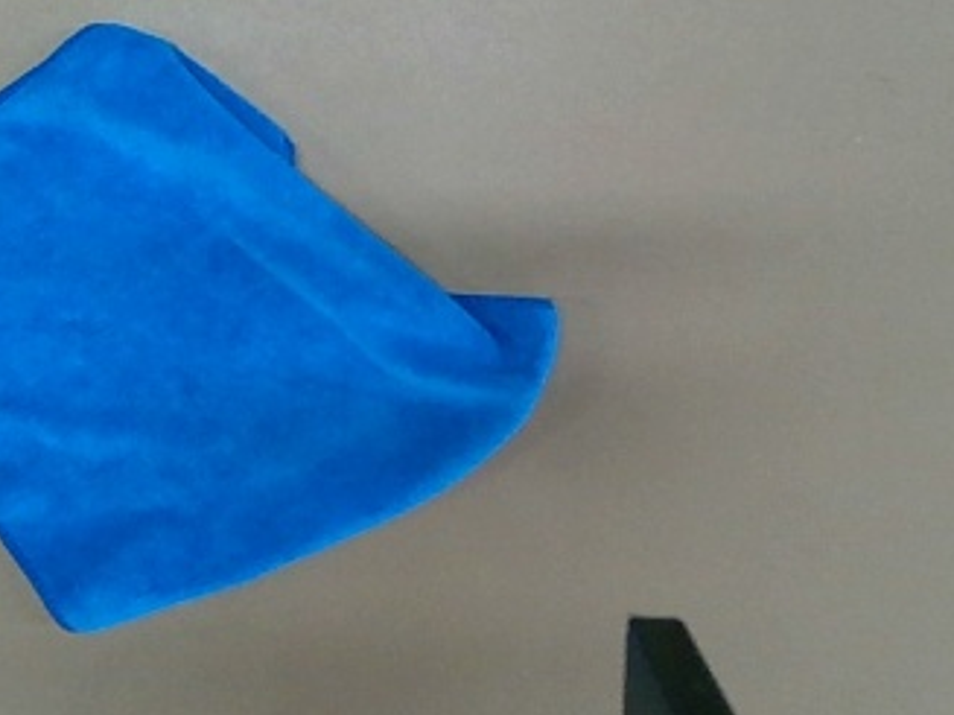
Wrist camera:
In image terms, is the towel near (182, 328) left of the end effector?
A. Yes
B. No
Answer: A
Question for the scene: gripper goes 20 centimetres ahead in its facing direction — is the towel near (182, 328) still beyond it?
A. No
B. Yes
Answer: B
